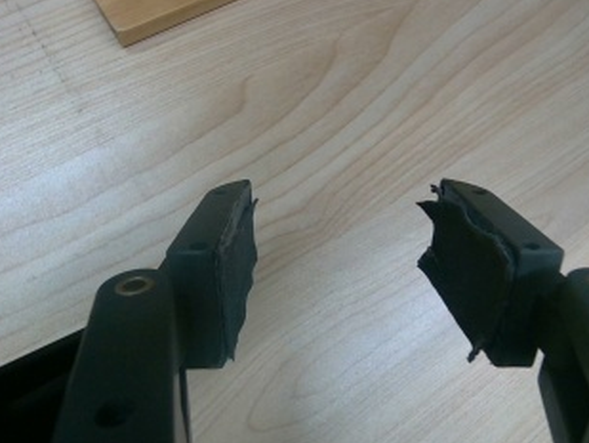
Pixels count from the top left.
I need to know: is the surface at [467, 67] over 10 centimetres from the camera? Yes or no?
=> Yes
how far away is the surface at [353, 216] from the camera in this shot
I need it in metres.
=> 0.187 metres
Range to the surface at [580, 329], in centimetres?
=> 6.3 centimetres
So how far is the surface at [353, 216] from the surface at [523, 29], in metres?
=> 0.151 metres
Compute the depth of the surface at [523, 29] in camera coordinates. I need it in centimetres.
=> 22.5 centimetres
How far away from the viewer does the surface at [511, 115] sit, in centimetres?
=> 21.2 centimetres
